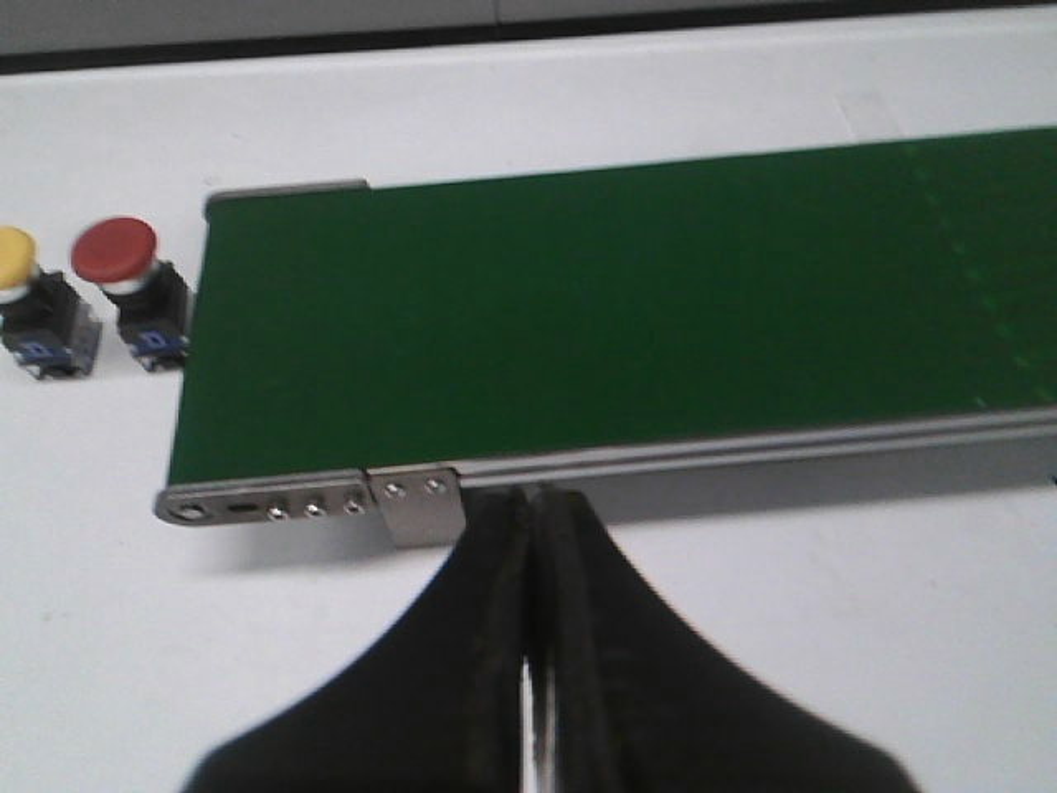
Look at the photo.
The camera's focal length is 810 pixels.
<question>Can the camera see the green conveyor belt right now? Reply YES or NO.</question>
<answer>YES.</answer>
<question>Point to the yellow button. Write 'N/A' for anything that's not in the picture.</question>
<answer>(14,258)</answer>
